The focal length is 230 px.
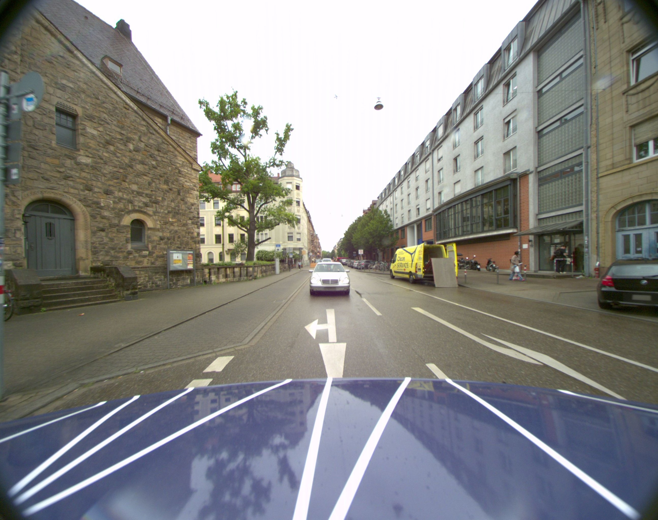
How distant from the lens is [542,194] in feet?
51.7

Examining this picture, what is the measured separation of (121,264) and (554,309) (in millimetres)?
16440

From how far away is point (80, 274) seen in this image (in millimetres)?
8806

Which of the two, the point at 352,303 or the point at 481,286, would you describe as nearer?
the point at 352,303

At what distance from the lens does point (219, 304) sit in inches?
337

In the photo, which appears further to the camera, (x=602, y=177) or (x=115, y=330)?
(x=602, y=177)

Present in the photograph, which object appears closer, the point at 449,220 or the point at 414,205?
the point at 449,220

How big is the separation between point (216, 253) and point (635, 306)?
52.5 metres

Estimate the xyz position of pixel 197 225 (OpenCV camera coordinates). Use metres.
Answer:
(-7.58, -2.10, 13.14)

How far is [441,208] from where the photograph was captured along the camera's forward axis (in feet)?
88.8

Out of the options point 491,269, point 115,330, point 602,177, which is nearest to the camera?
point 115,330

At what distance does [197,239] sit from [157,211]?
2363mm

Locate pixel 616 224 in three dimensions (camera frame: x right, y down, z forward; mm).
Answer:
(14463, -1940, 11679)

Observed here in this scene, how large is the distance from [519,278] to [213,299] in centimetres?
1574

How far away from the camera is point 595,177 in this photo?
40.6ft

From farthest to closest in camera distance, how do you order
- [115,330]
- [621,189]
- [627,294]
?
[621,189], [627,294], [115,330]

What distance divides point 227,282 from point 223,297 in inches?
219

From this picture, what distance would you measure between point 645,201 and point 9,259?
23944 mm

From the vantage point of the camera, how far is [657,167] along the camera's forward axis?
10.0 m

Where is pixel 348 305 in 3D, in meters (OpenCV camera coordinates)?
(0.66, 1.56, 8.54)

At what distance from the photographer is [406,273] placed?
1587 cm

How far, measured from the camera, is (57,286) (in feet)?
25.1

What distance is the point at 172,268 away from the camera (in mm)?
11537
